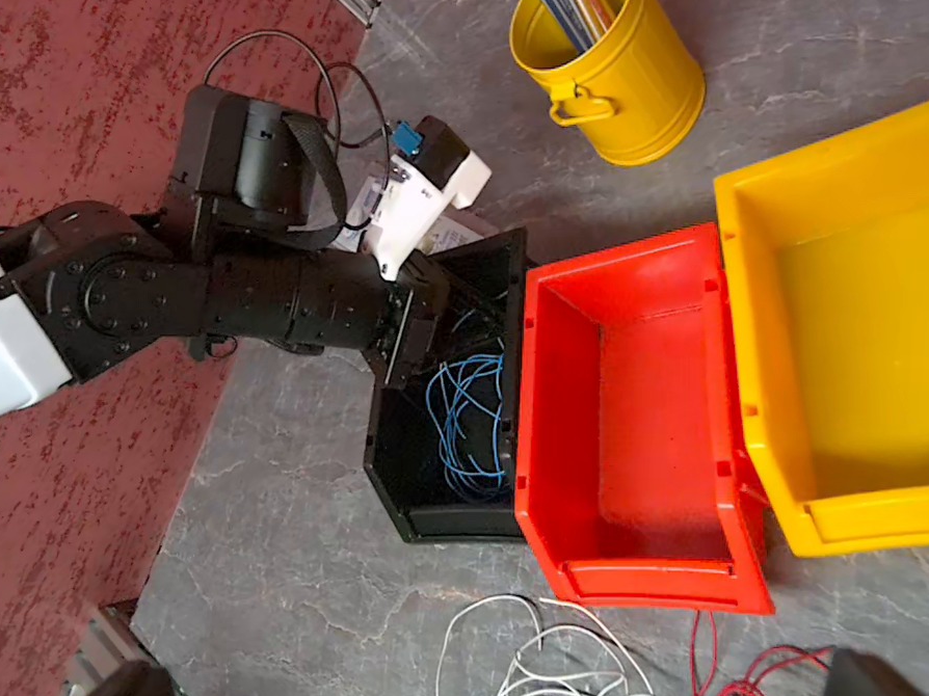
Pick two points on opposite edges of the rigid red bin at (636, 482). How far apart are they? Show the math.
True size ≈ 12.3 cm
Edges: (517, 457), (739, 418)
Size in pixels = √((739 - 517)² + (457 - 418)²) = 225 px
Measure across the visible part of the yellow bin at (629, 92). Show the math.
True size ≈ 8.8 cm
Edges: (550, 94), (669, 19)
Size in pixels = √((669 - 550)² + (94 - 19)²) = 141 px
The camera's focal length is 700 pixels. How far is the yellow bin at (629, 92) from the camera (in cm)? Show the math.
Distance = focal length × true size / size in pixels = 700 × 8.8 / 141 = 43.7 cm
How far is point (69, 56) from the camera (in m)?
0.664
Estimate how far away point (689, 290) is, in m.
0.431
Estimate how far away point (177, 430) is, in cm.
78.9
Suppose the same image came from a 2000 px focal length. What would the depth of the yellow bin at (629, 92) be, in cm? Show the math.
Distance = focal length × true size / size in pixels = 2000 × 8.8 / 141 = 124.8 cm
